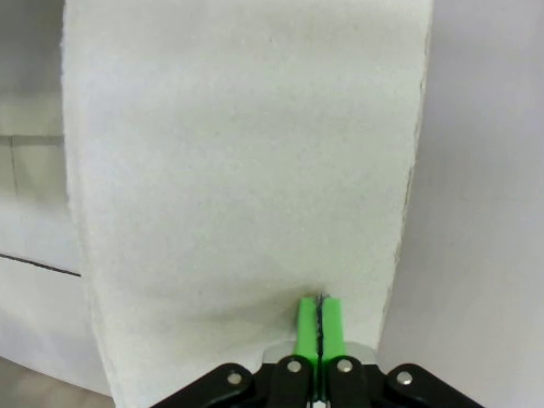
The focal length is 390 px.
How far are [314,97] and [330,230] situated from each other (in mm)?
42

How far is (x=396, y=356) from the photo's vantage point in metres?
0.237

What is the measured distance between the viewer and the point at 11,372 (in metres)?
0.286

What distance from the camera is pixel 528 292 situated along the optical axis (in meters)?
0.210

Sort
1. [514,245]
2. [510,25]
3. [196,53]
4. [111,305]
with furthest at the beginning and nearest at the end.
1. [514,245]
2. [510,25]
3. [111,305]
4. [196,53]

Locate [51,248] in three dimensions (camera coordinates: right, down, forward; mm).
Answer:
(-156, 30, 243)

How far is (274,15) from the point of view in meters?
0.105

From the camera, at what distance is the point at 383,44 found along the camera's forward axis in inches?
4.31

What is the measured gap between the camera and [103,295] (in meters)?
0.125

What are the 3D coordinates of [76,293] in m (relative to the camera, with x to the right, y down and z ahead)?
(-0.142, 0.063, 0.253)

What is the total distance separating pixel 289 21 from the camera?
4.18 inches

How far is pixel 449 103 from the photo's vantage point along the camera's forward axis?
18.2 centimetres

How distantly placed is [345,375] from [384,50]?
0.314 ft

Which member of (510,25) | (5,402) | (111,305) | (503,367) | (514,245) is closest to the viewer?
(111,305)

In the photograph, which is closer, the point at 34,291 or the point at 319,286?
the point at 319,286

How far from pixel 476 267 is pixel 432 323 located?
0.153 ft

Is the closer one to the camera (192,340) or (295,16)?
(295,16)

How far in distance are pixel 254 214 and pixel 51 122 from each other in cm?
17.0

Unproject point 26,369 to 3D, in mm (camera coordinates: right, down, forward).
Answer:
(-236, 154, 294)

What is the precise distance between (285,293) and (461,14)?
16.1cm

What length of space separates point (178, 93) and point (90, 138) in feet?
0.106

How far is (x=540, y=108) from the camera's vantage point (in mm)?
174

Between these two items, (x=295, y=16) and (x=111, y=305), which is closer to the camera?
(x=295, y=16)
